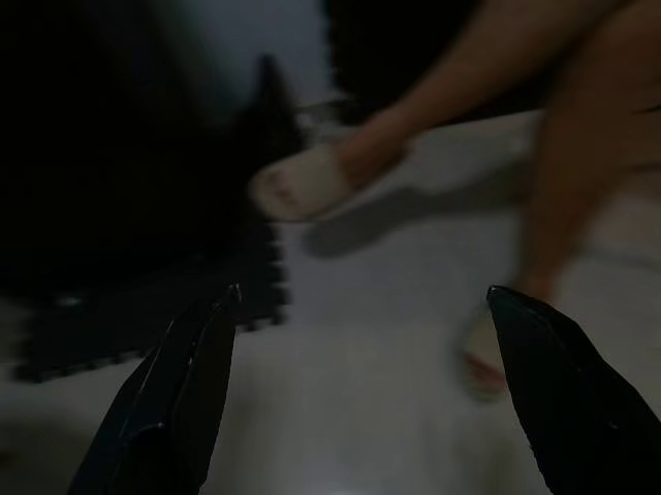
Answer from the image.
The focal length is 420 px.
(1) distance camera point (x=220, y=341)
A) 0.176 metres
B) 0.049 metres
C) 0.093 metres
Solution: C
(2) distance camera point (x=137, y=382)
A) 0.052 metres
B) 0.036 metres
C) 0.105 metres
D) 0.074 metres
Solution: D
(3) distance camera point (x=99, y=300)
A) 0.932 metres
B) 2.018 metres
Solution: A
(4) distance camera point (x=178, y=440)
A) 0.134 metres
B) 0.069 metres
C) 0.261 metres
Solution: B
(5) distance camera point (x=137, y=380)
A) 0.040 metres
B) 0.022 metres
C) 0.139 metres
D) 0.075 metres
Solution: D
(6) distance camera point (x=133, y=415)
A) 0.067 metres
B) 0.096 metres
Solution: A
